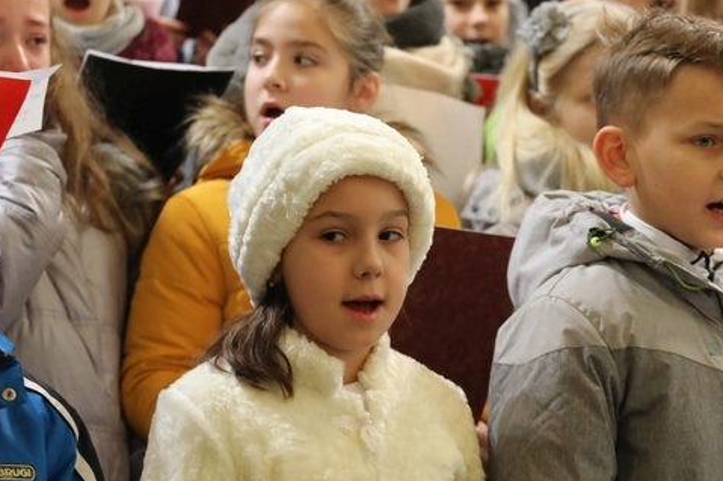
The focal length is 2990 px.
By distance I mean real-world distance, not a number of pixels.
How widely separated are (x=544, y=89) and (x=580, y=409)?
9.66 feet

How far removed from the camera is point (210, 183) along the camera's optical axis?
599 centimetres

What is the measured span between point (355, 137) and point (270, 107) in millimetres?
1815

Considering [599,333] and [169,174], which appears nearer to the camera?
[599,333]

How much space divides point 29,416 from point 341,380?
53cm

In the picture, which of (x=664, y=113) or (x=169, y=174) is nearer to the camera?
(x=664, y=113)

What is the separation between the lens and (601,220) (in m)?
4.82

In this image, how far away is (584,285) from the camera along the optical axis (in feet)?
15.2

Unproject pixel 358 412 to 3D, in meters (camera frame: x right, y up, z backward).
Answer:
(0.00, -0.25, -4.39)

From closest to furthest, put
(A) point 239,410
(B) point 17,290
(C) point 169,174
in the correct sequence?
(A) point 239,410 → (B) point 17,290 → (C) point 169,174

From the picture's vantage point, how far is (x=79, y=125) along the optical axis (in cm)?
595

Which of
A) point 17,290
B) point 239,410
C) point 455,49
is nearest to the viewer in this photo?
point 239,410

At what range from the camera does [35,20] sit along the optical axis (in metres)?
6.01

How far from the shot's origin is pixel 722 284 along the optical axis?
4793 millimetres

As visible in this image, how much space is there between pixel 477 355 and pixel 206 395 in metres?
1.44

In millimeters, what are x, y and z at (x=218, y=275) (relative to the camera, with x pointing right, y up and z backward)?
(-277, -67, -5775)

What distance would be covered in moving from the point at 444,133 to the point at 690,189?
2.46m

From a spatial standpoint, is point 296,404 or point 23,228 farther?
point 23,228

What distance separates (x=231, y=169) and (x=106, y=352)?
596mm

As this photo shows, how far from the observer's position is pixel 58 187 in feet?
18.5

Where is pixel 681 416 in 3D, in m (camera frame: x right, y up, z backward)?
(0.48, -0.27, -4.50)

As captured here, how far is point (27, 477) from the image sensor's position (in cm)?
404

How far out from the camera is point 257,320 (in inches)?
179
